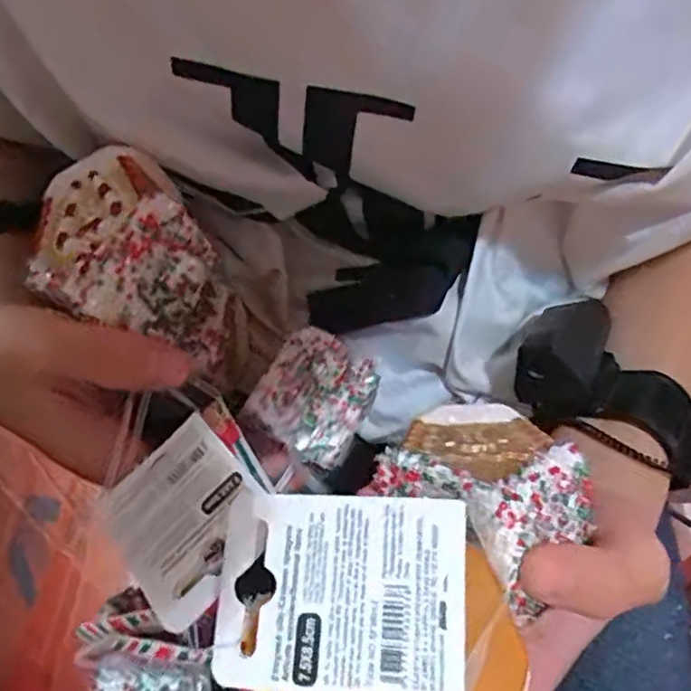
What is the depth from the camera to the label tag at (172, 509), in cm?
20.5
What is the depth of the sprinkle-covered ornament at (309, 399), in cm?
27.9
